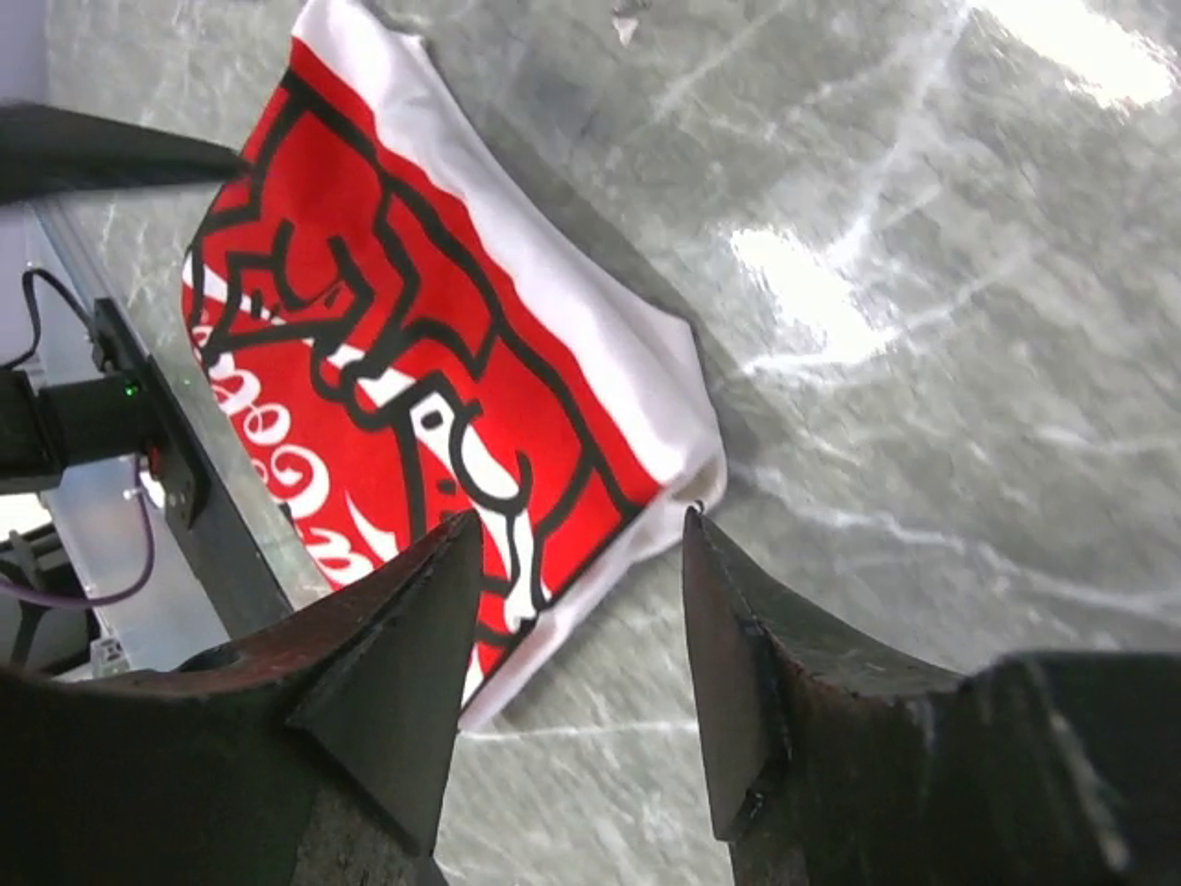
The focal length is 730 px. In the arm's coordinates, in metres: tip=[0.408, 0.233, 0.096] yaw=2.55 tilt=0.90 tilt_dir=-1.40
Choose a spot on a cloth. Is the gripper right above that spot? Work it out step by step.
Cloth: at (416, 355)
Where the gripper would land: (774, 445)
Error right in the picture ≈ -0.126 m
Error up in the picture ≈ 0.017 m
Picture right, in the arm's axes = (cos(yaw), sin(yaw)) = (cos(2.55), sin(2.55)) = (-0.830, 0.558)
Picture up, in the arm's axes = (-sin(yaw), cos(yaw)) = (-0.558, -0.830)
Move = error right · picture right + error up · picture up = -0.126 · (-0.830, 0.558) + 0.017 · (-0.558, -0.830) = (0.095, -0.084) m
New position = tip + move = (0.408, 0.233) + (0.095, -0.084) = (0.503, 0.149) m
Length of the move = √(0.095² + (-0.084)²) = 0.127 m
Lined up (within 0.02 m)? 0.127 ≥ 0.02, so no
